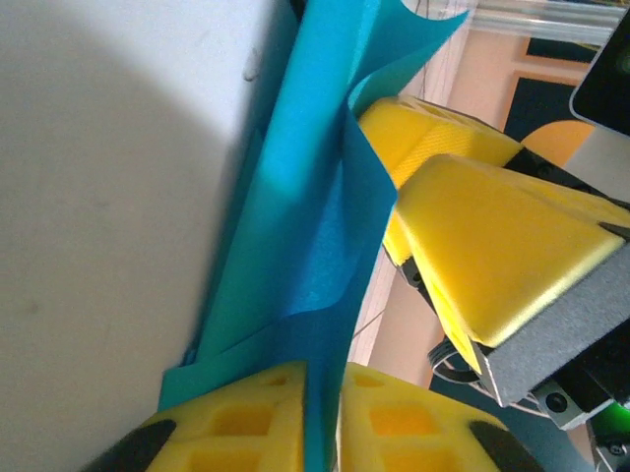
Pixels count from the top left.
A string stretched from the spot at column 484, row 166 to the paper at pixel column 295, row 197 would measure 4.1 cm.
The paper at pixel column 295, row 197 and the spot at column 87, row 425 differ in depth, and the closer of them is the spot at column 87, row 425.
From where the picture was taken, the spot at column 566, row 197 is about 8.6 cm away.
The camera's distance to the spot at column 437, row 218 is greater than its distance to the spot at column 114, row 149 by 3.7 cm.
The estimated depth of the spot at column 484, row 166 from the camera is 8.3 cm.
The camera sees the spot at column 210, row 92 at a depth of 5.7 cm.
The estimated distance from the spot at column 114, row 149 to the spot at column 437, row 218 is 6.1 cm.
